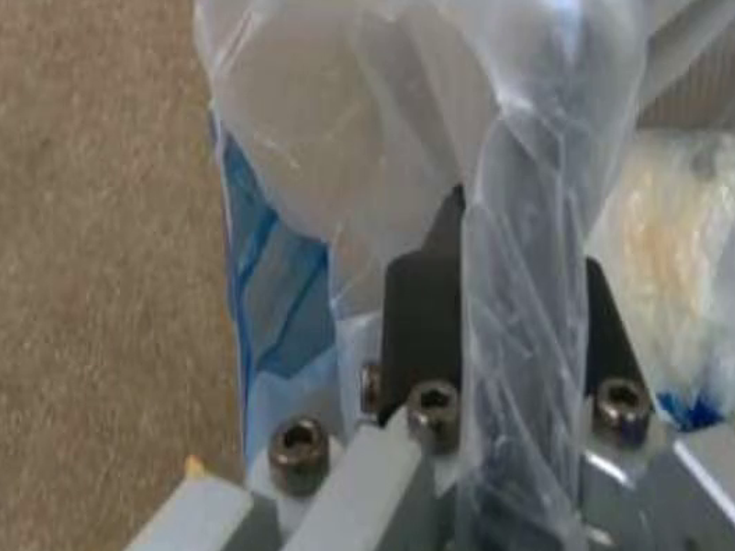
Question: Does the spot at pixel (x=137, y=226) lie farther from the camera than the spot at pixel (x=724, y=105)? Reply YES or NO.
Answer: YES

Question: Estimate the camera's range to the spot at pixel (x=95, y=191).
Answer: 0.405 m

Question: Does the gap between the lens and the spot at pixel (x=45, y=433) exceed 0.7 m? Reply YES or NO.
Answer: NO

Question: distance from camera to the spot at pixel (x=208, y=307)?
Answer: 0.409 m

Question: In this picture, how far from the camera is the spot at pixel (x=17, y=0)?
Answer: 0.415 m

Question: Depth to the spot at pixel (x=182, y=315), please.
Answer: 0.404 m

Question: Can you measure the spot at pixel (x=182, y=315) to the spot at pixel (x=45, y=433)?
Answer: 0.083 m

